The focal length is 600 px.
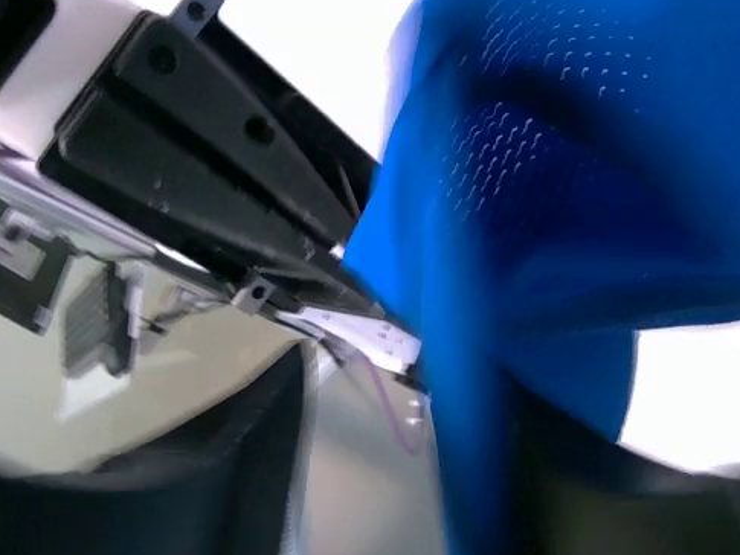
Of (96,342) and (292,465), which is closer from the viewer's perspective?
(292,465)

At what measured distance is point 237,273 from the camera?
0.780 ft

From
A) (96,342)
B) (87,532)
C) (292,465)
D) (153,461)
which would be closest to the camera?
(87,532)

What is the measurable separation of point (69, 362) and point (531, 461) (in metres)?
1.273

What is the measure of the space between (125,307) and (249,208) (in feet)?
2.753

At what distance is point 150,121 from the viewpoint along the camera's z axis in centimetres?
18.4

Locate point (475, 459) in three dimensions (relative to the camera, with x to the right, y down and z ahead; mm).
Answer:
(18, 31, 101)

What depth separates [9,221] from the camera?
933 millimetres

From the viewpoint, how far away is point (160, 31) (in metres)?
0.178

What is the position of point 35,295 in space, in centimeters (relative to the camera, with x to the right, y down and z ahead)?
(-49.2, 2.6, 89.5)

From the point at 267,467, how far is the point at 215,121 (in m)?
0.120

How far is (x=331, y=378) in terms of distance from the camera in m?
1.131

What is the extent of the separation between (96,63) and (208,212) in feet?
0.176

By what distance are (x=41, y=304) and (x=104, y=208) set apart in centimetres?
79.8

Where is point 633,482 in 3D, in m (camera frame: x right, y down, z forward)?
(0.027, 0.021, 0.061)

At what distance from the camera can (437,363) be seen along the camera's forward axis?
0.110m

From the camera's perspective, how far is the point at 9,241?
0.930 metres

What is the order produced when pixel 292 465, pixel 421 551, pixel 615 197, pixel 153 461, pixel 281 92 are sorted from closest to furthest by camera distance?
pixel 153 461
pixel 292 465
pixel 615 197
pixel 281 92
pixel 421 551

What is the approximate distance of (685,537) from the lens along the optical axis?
0.141ft

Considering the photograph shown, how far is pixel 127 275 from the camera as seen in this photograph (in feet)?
3.270

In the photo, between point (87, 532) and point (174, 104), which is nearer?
point (87, 532)

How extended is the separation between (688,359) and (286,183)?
54.1cm

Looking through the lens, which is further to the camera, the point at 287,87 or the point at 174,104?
the point at 287,87
